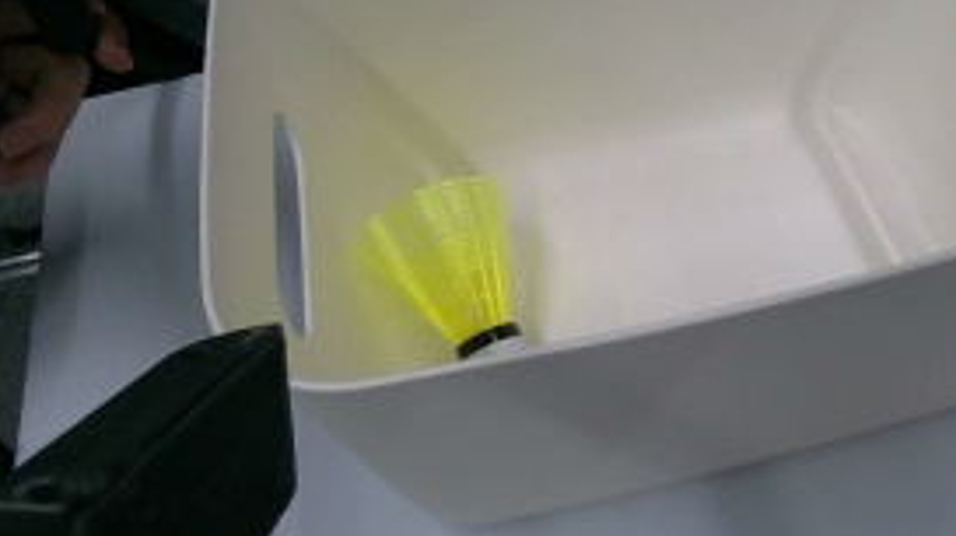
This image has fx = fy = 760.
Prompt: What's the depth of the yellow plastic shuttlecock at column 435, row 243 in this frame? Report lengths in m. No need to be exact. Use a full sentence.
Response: The yellow plastic shuttlecock at column 435, row 243 has a depth from the camera of 0.30 m.

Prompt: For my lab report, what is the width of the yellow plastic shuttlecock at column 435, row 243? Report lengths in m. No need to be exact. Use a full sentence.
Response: In reality, the yellow plastic shuttlecock at column 435, row 243 is 0.05 m wide.

